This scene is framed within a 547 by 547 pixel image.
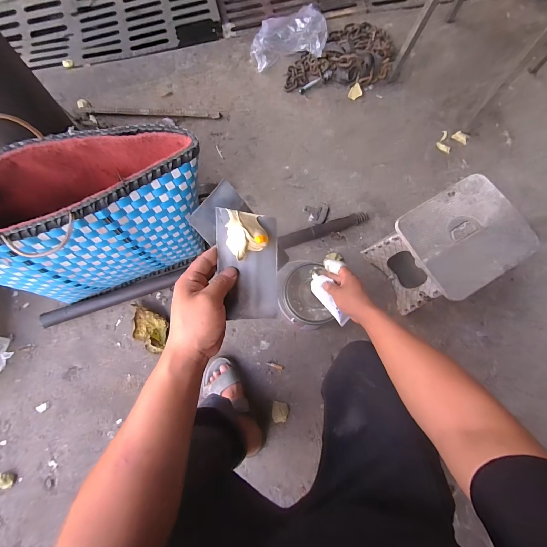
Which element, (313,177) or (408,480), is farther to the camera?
(313,177)

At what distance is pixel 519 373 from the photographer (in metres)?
0.793

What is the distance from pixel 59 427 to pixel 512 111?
6.090 ft

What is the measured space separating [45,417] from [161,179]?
0.733 metres

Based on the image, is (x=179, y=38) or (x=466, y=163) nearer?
(x=466, y=163)

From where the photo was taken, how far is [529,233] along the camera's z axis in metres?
0.632

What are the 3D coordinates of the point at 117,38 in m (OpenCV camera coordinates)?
(-0.642, -0.968, 1.105)

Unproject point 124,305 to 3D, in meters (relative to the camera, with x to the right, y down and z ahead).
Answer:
(-0.453, 0.096, 0.815)

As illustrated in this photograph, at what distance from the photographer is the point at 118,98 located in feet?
3.323

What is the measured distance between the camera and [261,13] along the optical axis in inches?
44.47

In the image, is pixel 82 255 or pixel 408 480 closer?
pixel 408 480

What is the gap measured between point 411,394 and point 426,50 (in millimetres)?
1362

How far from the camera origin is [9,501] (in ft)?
2.251

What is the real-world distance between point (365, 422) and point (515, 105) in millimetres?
1328

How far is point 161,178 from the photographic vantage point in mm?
537

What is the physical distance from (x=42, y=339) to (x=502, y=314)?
1.380 meters

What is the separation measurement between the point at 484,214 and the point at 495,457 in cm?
57.2

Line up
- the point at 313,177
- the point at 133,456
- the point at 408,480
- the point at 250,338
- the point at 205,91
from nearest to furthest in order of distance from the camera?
the point at 133,456
the point at 408,480
the point at 250,338
the point at 313,177
the point at 205,91

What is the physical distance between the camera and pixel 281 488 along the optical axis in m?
0.706

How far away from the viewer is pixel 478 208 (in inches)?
25.50

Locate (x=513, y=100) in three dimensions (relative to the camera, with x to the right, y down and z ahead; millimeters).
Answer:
(924, -665, 1034)

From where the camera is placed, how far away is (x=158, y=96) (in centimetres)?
101.3

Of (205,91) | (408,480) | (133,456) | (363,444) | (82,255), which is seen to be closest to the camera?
(133,456)
